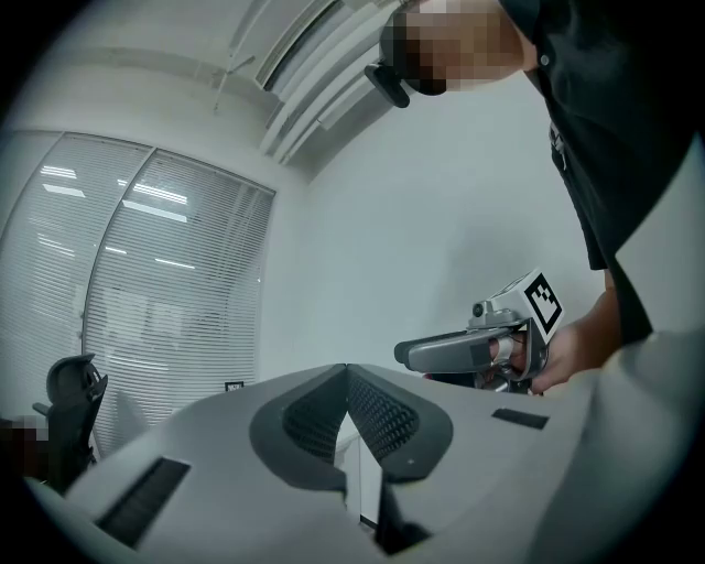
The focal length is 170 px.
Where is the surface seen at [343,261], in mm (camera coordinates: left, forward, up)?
(57, 995, 121)

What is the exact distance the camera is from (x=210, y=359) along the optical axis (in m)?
0.805

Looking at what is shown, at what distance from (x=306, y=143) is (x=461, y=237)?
1.981 metres

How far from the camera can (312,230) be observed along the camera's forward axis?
1.347 metres

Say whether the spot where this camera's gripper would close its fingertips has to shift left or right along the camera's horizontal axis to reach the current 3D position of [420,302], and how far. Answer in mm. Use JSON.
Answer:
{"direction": "right", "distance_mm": 256}

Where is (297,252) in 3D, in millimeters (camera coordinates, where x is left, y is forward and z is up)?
(478, 1408, 254)

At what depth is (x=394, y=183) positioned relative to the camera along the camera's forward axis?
804 millimetres

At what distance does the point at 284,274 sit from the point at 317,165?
4.412ft

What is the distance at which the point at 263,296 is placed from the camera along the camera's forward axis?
1.134 metres

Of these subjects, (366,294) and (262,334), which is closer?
(366,294)

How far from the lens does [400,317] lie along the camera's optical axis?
0.667m

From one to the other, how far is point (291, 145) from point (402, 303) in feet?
5.651

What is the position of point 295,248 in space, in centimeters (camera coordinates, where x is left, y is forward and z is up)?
(49.7, 139.8, 29.2)

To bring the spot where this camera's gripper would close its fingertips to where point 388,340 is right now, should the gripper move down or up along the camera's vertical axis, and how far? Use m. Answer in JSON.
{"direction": "down", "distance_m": 0.204}

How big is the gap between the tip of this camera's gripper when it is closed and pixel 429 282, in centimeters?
57.3

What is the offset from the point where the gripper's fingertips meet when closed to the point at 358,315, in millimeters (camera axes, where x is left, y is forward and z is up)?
(-23, 728, -121)

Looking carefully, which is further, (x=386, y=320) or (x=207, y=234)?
(x=207, y=234)

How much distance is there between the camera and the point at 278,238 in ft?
4.251

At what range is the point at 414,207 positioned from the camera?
699 mm

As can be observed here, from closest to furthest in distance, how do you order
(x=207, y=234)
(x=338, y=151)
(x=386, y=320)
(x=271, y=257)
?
(x=386, y=320), (x=207, y=234), (x=271, y=257), (x=338, y=151)

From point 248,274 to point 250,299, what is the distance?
17.6 cm

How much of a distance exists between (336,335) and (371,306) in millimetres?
299

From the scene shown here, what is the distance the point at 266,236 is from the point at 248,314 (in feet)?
2.045

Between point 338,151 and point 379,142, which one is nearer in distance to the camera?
point 379,142

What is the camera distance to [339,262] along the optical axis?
1.017m

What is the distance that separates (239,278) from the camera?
3.405 ft

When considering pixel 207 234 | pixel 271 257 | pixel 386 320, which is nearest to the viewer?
pixel 386 320
